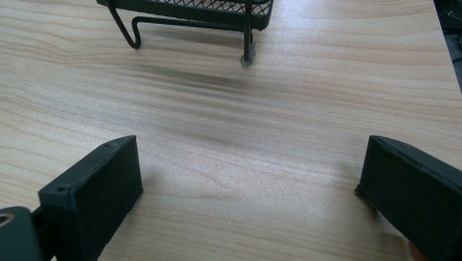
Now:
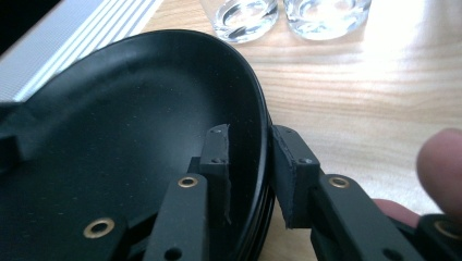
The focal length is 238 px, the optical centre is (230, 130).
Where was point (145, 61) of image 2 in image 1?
out of view
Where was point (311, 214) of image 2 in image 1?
on the gripper
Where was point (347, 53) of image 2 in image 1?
out of view
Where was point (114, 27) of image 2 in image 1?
out of view
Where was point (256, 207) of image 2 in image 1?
moved
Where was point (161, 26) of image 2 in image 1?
out of view
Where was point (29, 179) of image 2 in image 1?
out of view
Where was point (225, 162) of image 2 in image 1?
on the gripper
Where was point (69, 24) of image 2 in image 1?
out of view
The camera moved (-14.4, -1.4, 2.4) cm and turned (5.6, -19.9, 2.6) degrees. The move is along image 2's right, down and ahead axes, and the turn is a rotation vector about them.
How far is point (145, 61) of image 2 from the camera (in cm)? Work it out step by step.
Same point in image 1: out of view, so can't triangulate
Estimated depth ≈ 18.6 cm
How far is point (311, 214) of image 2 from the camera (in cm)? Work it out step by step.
Same point in image 1: it moves with the camera, so can't triangulate
Estimated depth ≈ 7.0 cm
